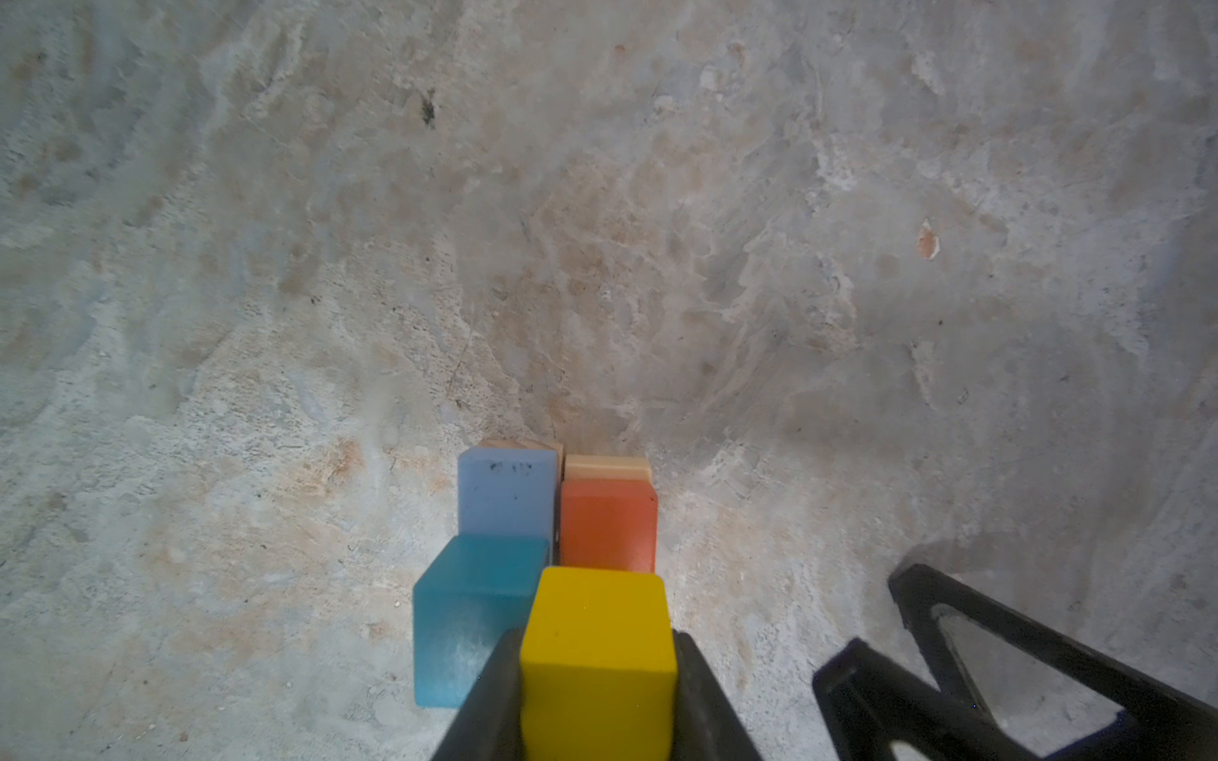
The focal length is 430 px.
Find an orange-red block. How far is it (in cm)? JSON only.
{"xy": [609, 524], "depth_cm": 13.0}
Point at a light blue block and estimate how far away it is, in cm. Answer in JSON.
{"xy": [507, 494], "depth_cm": 12.9}
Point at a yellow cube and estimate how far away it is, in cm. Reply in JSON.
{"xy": [597, 652], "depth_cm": 7.9}
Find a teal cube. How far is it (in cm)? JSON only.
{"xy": [475, 612], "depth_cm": 10.3}
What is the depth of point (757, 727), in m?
0.173
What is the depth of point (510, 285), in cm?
14.9
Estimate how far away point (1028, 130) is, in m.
0.147
